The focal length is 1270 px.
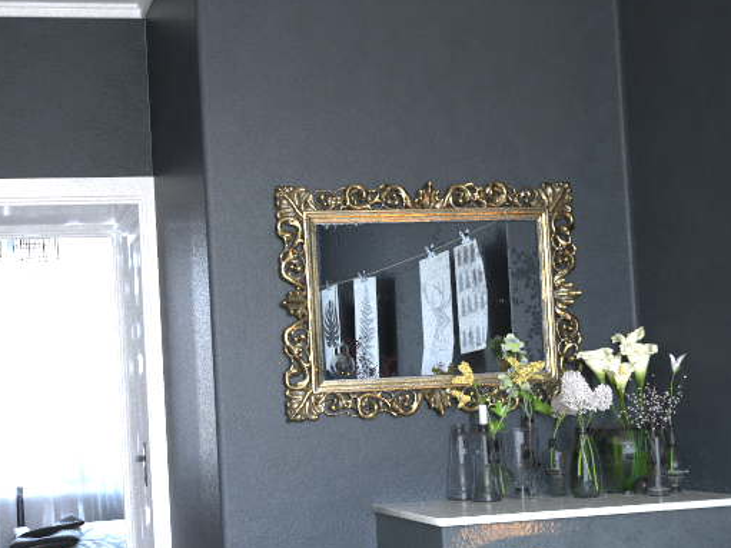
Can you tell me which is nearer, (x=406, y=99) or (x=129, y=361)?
(x=406, y=99)

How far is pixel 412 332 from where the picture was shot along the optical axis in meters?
4.25

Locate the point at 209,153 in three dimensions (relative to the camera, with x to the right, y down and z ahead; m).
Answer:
(-0.51, -0.39, 4.13)

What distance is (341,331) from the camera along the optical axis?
4183 millimetres

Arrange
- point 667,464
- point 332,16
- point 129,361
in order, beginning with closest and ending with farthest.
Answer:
point 667,464 → point 332,16 → point 129,361

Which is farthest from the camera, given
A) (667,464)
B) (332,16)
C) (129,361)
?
(129,361)

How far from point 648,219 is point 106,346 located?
5882 millimetres

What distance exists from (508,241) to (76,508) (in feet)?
19.3

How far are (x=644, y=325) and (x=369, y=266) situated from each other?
0.99 meters

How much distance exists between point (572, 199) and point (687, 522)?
122 centimetres

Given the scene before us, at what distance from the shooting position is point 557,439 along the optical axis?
439 cm

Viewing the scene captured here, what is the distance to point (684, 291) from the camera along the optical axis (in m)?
4.25

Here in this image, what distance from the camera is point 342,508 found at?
4.14 meters

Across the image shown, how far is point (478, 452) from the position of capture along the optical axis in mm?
4104

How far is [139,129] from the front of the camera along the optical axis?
5.22 metres

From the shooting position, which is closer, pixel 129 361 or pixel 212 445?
pixel 212 445

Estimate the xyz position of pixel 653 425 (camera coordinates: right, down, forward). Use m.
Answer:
(0.90, 0.48, 4.09)

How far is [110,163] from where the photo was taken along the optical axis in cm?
517

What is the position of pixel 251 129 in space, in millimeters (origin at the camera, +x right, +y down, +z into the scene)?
(-377, -473, 4186)

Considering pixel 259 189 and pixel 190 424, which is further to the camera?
pixel 190 424

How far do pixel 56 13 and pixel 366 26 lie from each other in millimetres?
1522

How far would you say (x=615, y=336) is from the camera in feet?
14.6

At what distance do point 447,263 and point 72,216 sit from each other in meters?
2.18
